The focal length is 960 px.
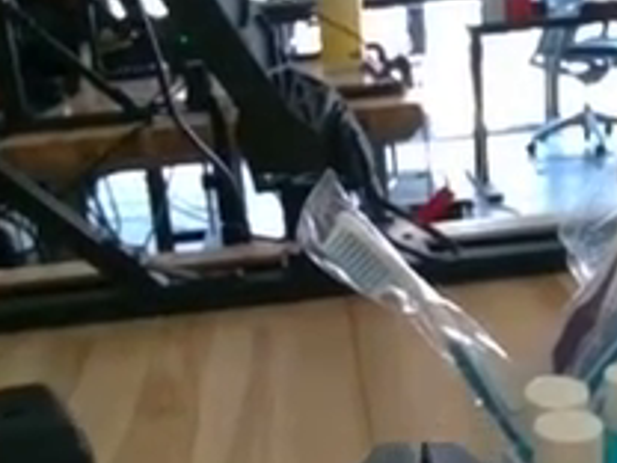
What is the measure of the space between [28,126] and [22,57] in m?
0.221

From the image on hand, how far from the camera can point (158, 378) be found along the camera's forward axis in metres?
0.637

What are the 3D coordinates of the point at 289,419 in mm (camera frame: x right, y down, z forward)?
(-11, 110, 557)

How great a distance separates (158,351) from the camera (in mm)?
684

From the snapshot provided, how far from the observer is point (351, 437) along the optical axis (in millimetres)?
528

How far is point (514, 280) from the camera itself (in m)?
0.741

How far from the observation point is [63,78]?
6.684 ft

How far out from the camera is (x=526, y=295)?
0.713 meters

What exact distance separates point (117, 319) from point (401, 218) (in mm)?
250

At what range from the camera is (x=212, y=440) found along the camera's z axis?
0.543 meters

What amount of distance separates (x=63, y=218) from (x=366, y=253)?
0.463 metres

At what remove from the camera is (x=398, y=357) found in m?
0.628

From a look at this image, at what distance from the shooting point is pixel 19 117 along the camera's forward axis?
6.321ft

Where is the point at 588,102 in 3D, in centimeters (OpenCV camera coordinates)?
(126.9, -57.7, 437.2)

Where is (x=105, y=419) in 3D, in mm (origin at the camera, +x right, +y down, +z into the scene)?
(-123, 115, 584)
